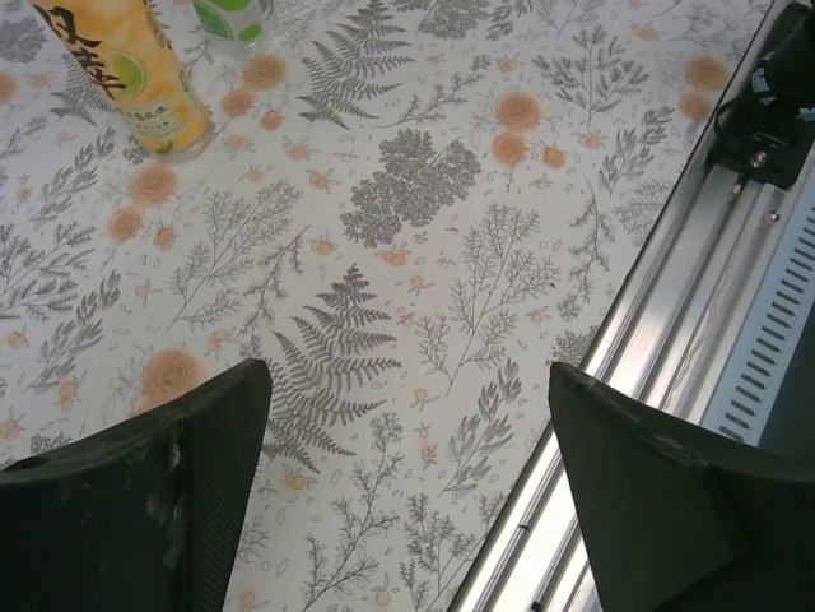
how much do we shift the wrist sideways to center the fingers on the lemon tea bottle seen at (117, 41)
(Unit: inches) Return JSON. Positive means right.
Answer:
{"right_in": -7.4}
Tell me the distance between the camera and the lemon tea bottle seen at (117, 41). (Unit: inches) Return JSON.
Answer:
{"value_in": 12.5}
